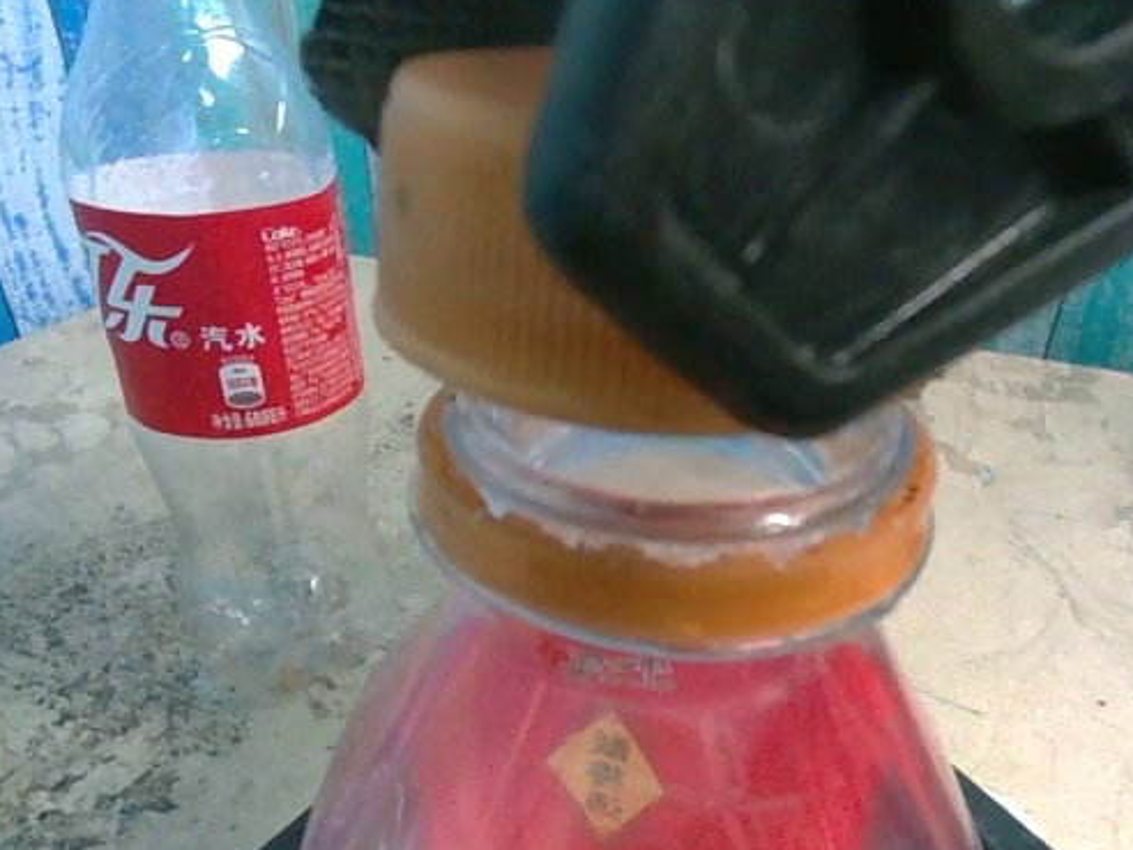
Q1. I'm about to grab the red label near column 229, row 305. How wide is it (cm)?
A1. approx. 6.5 cm

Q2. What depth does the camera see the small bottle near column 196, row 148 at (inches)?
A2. approx. 8.7 in

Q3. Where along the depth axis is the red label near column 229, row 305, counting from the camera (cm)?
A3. approx. 23.3 cm

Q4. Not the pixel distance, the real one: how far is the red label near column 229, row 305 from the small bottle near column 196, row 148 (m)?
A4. approx. 0.039 m

